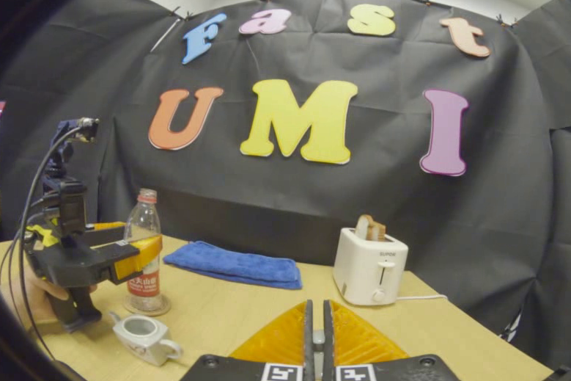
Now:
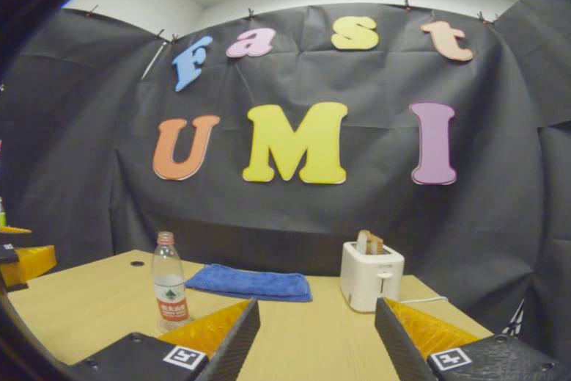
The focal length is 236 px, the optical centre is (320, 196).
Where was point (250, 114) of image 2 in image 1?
[255, 87]
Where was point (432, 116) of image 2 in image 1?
[445, 104]
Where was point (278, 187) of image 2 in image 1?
[276, 163]
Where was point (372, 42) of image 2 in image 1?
[389, 30]
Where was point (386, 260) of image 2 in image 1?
[389, 247]
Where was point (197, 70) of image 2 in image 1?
[207, 44]
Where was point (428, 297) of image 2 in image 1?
[426, 295]
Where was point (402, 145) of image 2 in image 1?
[412, 131]
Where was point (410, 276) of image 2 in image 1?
[407, 271]
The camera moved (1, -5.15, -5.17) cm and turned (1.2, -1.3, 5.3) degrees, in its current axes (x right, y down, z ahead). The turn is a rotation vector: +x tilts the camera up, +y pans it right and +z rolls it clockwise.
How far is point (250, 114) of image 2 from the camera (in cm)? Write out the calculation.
In image 1: (255, 87)
Lens distortion: too large to triangulate
Estimated depth ≈ 79.7 cm
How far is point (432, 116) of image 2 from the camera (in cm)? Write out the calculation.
In image 1: (445, 104)
Lens distortion: too large to triangulate
Estimated depth ≈ 65.4 cm
